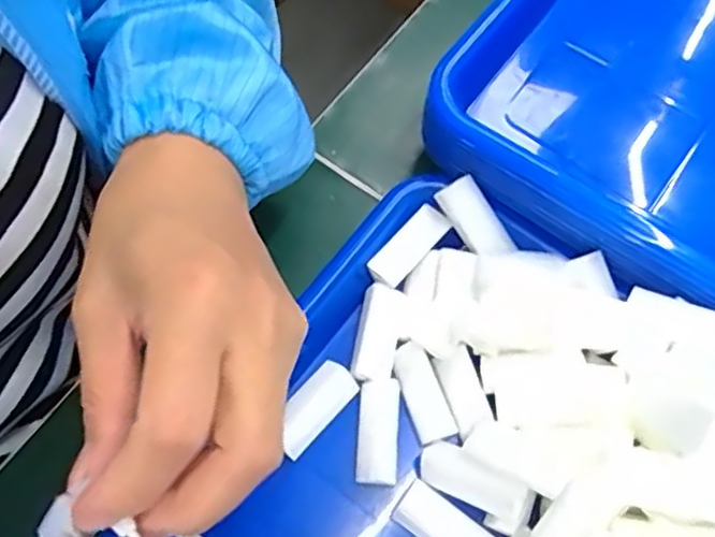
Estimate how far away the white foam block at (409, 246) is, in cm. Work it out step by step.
Endpoints: (441, 212), (375, 280)
True size ~ 4.7 cm
Apparent size = sqrt((441 - 375)**2 + (280 - 212)**2) = 95 px
Focal length ~ 690 px
Depth = focal length * true size / apparent size = 690 * 4.7 / 95 = 34.1 cm
